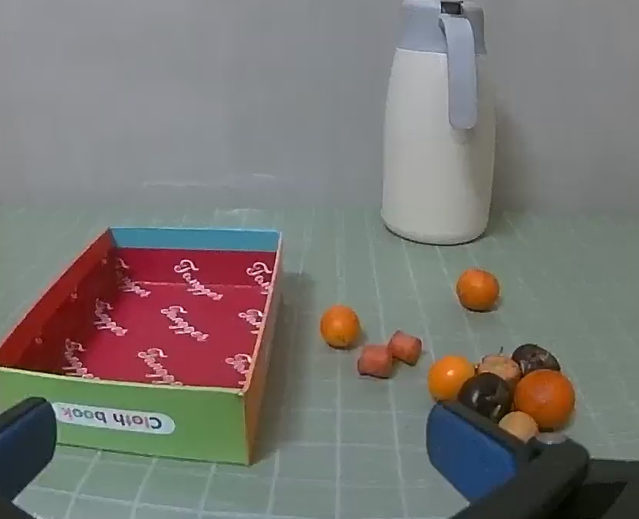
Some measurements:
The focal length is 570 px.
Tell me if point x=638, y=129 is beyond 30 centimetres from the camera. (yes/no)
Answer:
Yes.
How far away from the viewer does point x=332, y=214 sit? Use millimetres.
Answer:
719 millimetres.
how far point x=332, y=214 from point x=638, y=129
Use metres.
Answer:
0.462 metres.
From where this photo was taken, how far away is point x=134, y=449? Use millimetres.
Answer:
321 millimetres.
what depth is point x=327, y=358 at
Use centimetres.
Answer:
43.3 centimetres.
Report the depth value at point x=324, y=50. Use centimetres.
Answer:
69.8 centimetres.
